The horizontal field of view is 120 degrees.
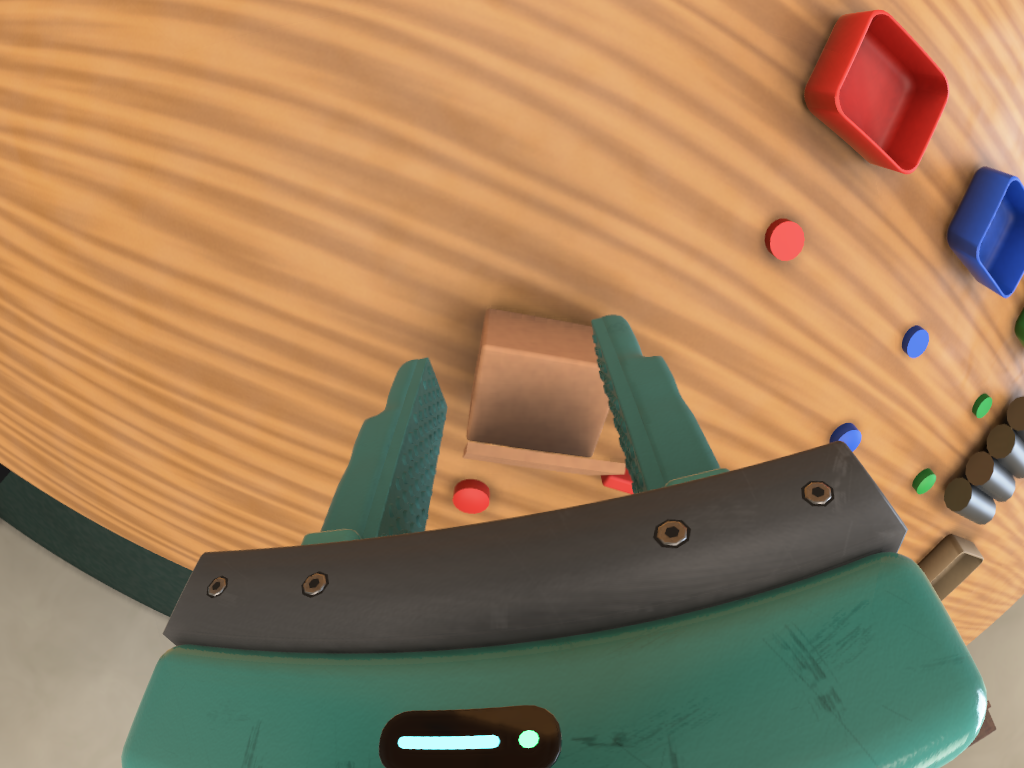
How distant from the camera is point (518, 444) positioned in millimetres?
221

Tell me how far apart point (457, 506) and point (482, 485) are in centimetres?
2.0

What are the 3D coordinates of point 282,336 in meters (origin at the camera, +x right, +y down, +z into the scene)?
(-0.120, -0.025, 0.235)

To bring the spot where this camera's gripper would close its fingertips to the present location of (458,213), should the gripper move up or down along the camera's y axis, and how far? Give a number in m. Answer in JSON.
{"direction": "up", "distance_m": 0.069}

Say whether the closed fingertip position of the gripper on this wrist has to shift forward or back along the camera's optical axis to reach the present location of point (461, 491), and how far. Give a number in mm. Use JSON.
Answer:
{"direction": "forward", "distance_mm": 127}

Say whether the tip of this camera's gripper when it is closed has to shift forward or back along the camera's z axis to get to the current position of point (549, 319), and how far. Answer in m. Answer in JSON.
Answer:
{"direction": "forward", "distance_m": 0.076}

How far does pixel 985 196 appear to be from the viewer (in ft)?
0.539

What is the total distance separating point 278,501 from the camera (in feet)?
0.987

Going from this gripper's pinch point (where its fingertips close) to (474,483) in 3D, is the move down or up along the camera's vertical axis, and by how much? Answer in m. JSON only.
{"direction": "down", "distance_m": 0.065}

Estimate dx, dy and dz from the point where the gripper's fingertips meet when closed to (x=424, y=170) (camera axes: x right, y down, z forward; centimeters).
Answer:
(-3.9, -8.6, 4.1)

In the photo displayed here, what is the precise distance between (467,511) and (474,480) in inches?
0.80

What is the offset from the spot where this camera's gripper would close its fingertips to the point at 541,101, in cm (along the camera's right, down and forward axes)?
(1.1, -11.1, 2.6)

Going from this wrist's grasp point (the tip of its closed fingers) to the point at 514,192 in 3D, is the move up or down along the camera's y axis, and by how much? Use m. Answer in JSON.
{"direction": "up", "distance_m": 0.077}

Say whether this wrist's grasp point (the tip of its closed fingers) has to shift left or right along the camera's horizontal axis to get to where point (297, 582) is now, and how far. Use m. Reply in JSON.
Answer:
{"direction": "left", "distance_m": 0.033}

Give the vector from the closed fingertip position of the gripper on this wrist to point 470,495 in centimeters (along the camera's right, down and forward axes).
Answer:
(-2.5, 7.1, 12.7)

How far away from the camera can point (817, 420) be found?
26.5 centimetres

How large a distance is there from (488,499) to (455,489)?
2.1 centimetres

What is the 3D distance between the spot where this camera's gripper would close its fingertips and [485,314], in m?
0.078

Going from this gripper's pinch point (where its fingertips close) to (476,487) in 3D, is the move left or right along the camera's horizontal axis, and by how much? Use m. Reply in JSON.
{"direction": "left", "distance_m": 0.022}

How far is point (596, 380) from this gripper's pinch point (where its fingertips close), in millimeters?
61
